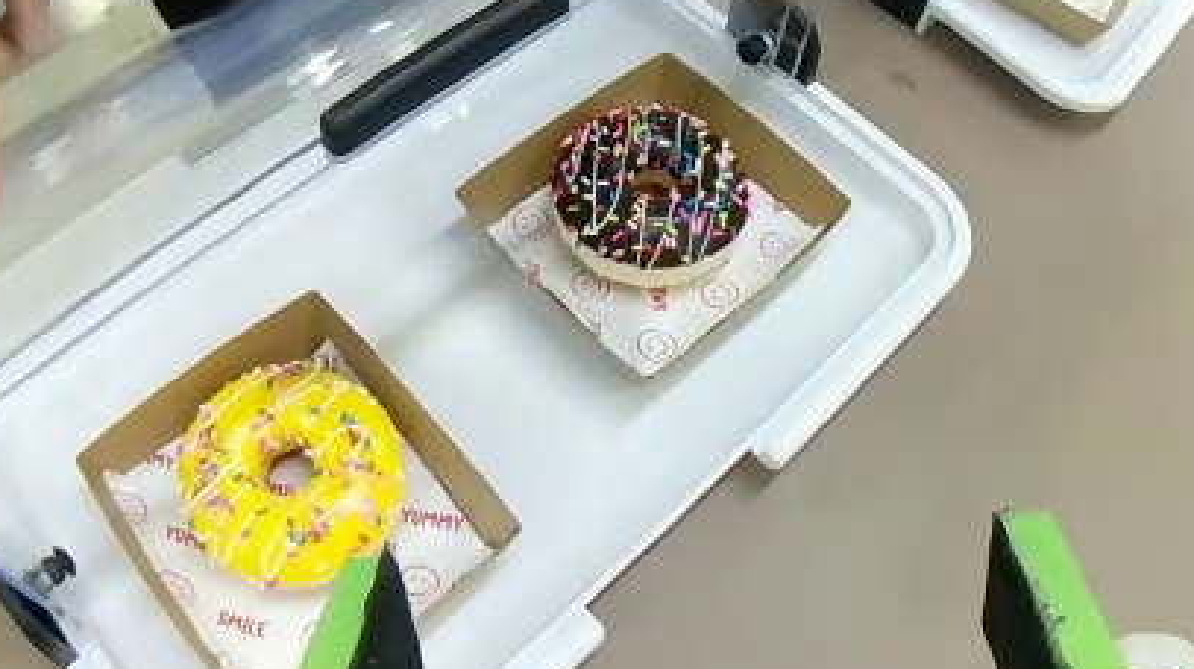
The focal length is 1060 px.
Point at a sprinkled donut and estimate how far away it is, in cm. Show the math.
Location: (646, 180)
Edge pixels: (552, 196), (746, 196)
Apparent size = 746 − 552 = 194 px
Actual size ≈ 8.9 cm
Distance from the camera = focal length × actual size ÷ apparent size = 1060 × 8.9 ÷ 194 = 48.6 cm
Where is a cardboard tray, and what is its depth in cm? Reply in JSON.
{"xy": [288, 335], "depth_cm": 44.3}
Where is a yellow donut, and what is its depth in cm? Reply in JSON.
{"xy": [274, 538], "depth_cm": 38.3}
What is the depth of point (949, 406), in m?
0.493
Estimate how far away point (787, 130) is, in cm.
54.8
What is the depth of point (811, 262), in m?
0.516
